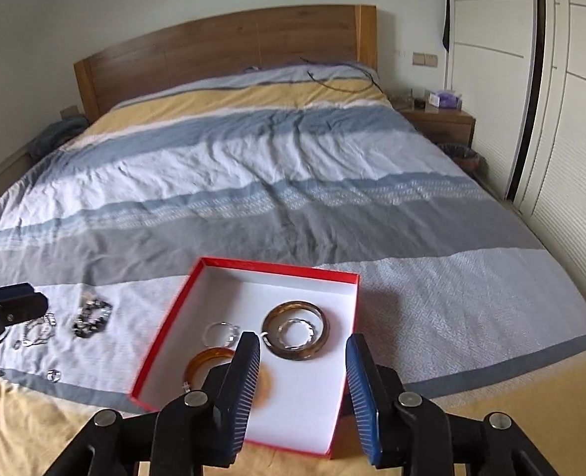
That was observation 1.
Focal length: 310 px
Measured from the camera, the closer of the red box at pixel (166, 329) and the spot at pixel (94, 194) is the red box at pixel (166, 329).
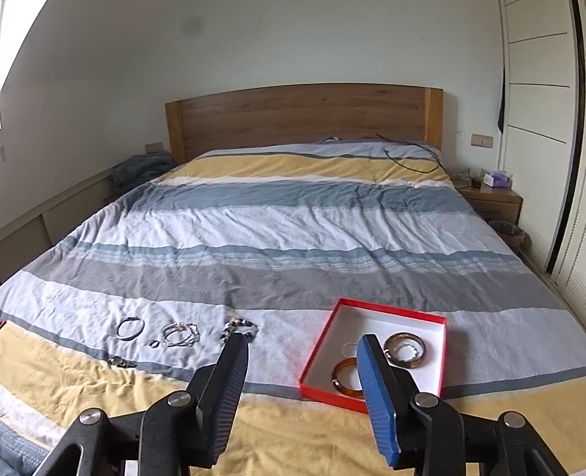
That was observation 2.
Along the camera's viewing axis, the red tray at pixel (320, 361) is 47 cm out.
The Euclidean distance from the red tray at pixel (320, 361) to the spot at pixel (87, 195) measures 200 cm.
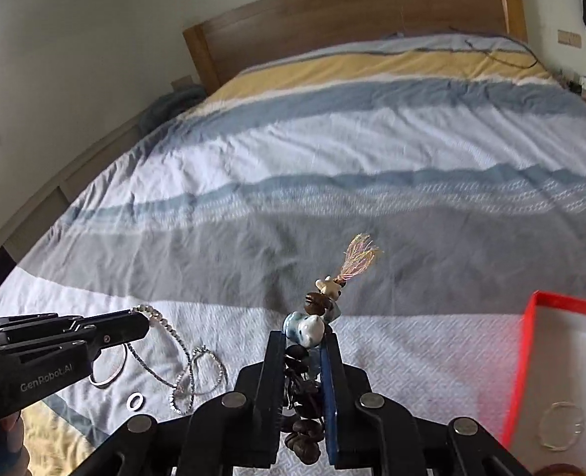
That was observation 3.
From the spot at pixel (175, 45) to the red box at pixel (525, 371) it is 212 cm.
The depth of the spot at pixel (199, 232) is 45 cm.
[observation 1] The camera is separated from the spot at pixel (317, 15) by 136 cm.
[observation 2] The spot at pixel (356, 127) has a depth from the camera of 182 cm.
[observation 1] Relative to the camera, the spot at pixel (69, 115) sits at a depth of 162 cm.
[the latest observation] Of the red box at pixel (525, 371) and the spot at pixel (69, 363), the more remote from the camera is the red box at pixel (525, 371).
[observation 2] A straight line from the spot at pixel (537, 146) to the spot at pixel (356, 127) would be 113 cm long.
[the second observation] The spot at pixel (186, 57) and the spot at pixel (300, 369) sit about 215 cm from each other.
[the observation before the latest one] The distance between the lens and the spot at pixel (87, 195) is 174 cm.
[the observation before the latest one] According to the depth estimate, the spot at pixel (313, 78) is 177 cm from the camera.
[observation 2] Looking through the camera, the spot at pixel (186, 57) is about 180 cm away.
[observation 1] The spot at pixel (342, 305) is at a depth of 36 cm.
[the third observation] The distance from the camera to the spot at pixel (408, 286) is 27 cm.
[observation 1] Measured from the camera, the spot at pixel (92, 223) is 58 cm away.
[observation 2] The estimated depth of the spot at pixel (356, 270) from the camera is 72 cm.
